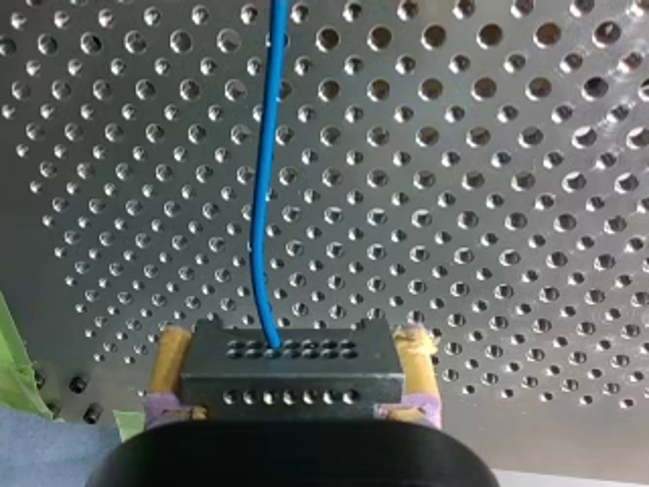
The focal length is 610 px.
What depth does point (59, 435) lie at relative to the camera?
1.467ft

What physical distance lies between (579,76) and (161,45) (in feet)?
0.534

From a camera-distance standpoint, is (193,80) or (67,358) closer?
(193,80)

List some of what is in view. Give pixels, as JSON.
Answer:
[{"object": "black connector", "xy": [286, 380]}, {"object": "blue cable", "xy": [262, 203]}]

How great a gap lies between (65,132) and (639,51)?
0.239 m

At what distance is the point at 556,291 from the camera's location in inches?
11.69

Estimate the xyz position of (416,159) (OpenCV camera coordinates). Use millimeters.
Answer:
(39, -36, 265)

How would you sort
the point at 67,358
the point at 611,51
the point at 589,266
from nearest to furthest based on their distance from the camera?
1. the point at 611,51
2. the point at 589,266
3. the point at 67,358

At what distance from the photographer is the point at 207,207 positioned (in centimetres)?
29.7

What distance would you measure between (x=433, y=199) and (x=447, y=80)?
2.14 inches

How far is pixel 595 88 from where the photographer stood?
24.2 cm

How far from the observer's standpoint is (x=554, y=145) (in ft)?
0.831

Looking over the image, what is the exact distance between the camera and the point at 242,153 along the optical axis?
0.273 metres

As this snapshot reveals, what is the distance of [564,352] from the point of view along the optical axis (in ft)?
1.030

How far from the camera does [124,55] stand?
25.3 cm

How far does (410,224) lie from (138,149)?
13.1 centimetres

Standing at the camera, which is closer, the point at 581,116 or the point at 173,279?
the point at 581,116

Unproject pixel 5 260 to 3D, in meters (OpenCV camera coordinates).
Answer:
(-0.178, 0.010, 0.332)
